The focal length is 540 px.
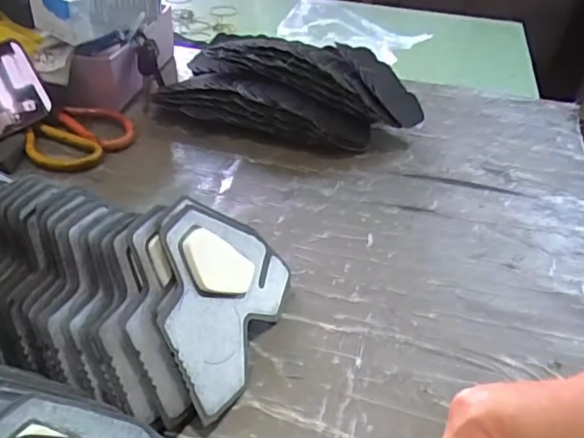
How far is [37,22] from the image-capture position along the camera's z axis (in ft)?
1.595

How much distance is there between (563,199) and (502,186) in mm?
49

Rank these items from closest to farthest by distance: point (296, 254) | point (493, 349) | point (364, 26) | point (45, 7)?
point (493, 349), point (296, 254), point (45, 7), point (364, 26)

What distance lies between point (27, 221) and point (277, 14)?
0.828m

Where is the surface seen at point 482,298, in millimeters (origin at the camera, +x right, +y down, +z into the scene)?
(133, 57, 388)

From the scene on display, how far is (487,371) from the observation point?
337mm

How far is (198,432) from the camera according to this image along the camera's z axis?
288mm

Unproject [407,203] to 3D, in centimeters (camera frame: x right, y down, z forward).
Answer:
(9.8, -1.2, 47.1)

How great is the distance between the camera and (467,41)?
1.033m

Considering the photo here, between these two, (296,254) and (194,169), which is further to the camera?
(194,169)

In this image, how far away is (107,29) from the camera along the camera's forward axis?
48.0 cm

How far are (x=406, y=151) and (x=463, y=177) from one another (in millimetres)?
60

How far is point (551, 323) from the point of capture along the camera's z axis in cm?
37.4

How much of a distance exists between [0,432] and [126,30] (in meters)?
0.404

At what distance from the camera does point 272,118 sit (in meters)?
0.510

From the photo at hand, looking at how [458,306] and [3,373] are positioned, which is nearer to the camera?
[3,373]

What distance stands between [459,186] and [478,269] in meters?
0.113

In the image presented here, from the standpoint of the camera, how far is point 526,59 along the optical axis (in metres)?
1.092

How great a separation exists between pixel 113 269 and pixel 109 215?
0.032 m

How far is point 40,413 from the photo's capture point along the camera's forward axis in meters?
0.221

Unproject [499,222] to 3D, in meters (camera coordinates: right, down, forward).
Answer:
(0.170, 0.004, 0.461)

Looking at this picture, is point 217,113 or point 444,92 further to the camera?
point 444,92

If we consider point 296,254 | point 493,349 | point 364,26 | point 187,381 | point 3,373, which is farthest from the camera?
point 364,26
